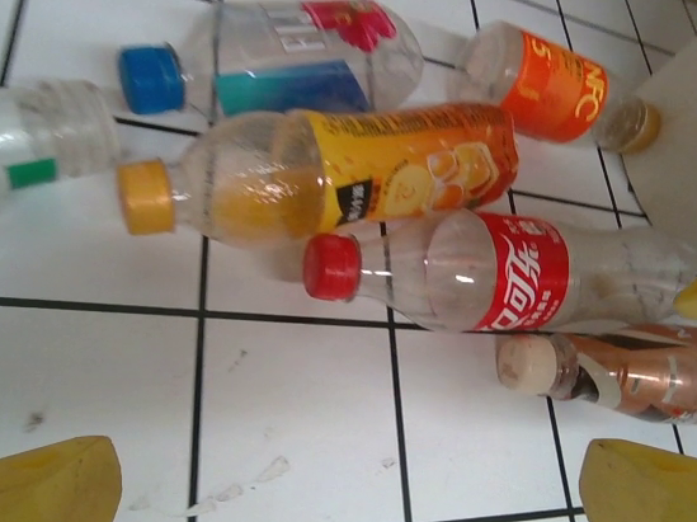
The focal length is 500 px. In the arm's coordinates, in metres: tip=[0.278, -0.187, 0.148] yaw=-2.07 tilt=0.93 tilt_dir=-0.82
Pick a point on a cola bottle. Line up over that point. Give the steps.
Cola bottle: at (498, 278)
Where the gripper would land: (217, 480)
Error right in the image ~ 0.110 m
Error up in the image ~ 0.087 m
Image right, in the arm's axes = (cos(yaw), sin(yaw)) = (cos(-2.07), sin(-2.07)) = (-0.479, -0.878)
Image up, in the arm's axes = (-sin(yaw), cos(yaw)) = (0.878, -0.479)
Move = error right * image right + error up * image up = 0.110 * (-0.479, -0.878) + 0.087 * (0.878, -0.479) = (0.024, -0.138) m
Target = tip + move = (0.278, -0.187) + (0.024, -0.138) = (0.302, -0.325) m
Distance to move = sqrt(0.024**2 + (-0.138)**2) = 0.140 m
Already lined up (within 0.02 m)? 0.140 >= 0.02, so no
